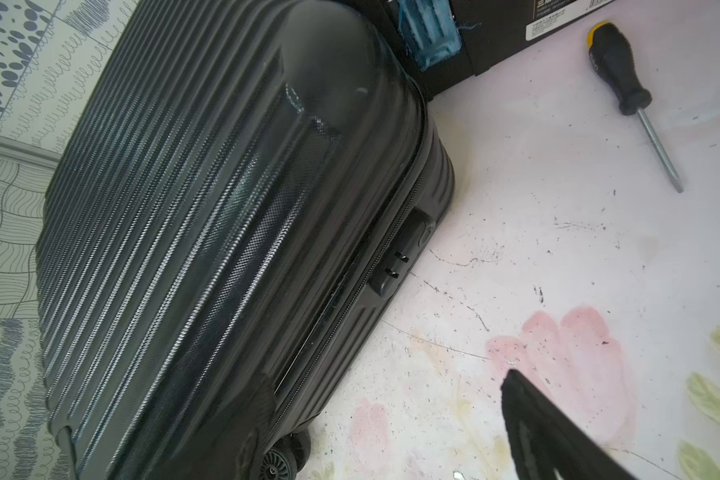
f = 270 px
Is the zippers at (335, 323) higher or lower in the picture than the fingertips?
The zippers at (335, 323) is higher in the picture.
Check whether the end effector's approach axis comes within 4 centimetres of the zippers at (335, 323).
nope
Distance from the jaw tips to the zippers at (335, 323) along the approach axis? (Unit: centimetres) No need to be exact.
10 centimetres along the approach axis.
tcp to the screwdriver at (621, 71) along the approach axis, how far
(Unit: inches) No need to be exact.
Looks like 8 inches.
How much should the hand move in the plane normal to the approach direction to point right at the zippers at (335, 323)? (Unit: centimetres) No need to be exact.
It's 4 centimetres to the left and 7 centimetres down.
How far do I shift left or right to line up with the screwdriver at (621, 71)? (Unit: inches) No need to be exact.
Around 8 inches to the right.
